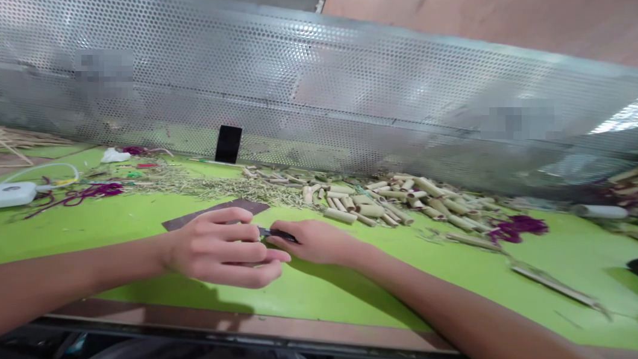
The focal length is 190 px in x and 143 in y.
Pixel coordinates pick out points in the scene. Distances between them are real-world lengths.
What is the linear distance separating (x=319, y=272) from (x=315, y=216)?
0.183m

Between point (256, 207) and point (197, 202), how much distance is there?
0.443 ft

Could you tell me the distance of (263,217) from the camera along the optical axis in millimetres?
377

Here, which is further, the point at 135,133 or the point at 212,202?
the point at 135,133

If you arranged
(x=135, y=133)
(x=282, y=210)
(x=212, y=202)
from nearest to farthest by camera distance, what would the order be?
(x=212, y=202) < (x=282, y=210) < (x=135, y=133)

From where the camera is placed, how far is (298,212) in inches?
17.64

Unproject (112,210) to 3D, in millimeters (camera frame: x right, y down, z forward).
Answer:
(-363, 73, 244)

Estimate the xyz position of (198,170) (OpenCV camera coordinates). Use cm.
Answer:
(-35.7, -4.1, 50.7)

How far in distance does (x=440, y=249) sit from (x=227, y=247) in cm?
48.1

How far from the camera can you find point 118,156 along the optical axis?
400 millimetres

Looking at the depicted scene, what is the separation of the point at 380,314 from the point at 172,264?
0.265 metres

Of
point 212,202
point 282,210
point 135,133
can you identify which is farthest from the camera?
point 135,133

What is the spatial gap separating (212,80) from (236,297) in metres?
3.079

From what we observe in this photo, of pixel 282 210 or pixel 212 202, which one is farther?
pixel 282 210

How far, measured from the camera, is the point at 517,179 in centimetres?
149.1

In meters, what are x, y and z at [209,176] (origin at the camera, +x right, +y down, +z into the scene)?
(-0.301, -0.013, 0.483)

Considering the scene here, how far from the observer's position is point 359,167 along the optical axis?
35.99 inches

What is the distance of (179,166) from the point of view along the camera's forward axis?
1.641ft

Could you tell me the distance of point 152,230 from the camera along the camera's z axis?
240 millimetres

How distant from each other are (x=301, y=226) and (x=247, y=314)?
0.531 feet

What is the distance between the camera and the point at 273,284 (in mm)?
242

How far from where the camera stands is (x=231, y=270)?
12.6cm
